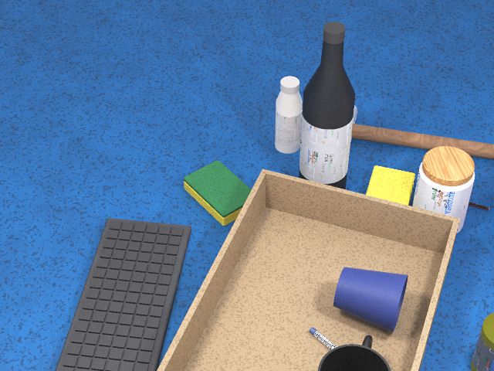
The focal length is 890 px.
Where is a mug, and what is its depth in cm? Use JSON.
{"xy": [354, 358], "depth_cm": 113.3}
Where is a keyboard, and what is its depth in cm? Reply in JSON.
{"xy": [126, 298], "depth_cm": 124.8}
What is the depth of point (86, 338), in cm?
120.4
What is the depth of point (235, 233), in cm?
126.3
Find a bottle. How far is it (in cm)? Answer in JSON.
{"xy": [327, 115], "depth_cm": 128.5}
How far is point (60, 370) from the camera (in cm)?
116.7
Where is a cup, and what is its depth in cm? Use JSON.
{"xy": [371, 295], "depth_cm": 118.4}
